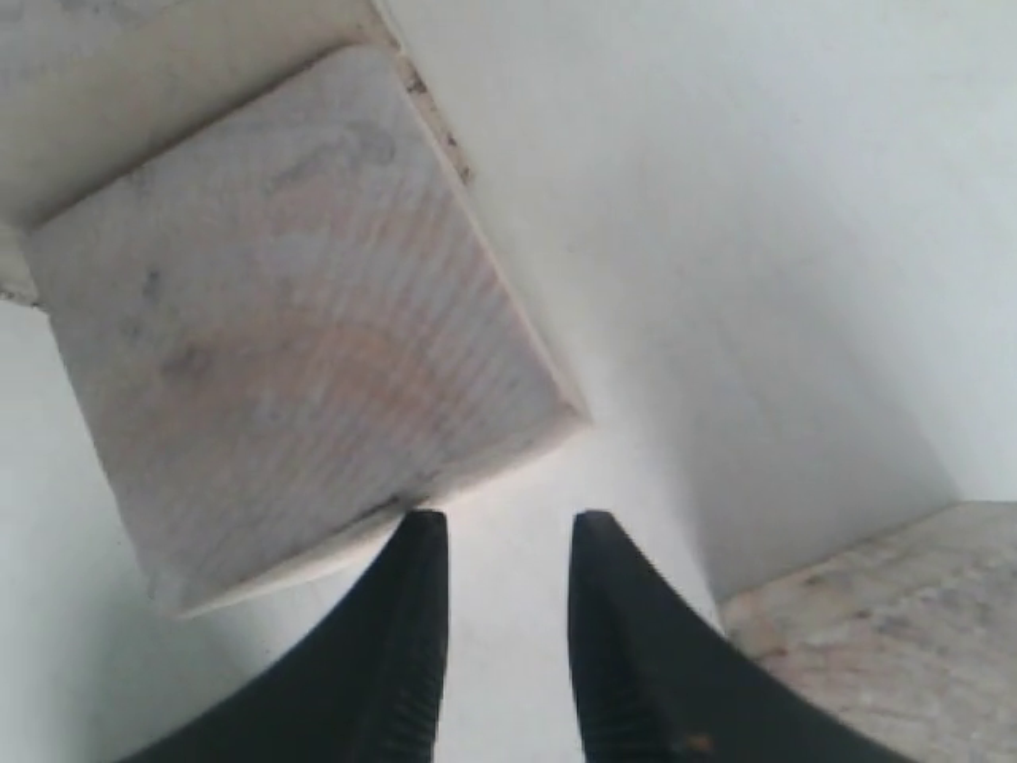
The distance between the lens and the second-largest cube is 10 centimeters.
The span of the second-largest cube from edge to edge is 6 centimeters.
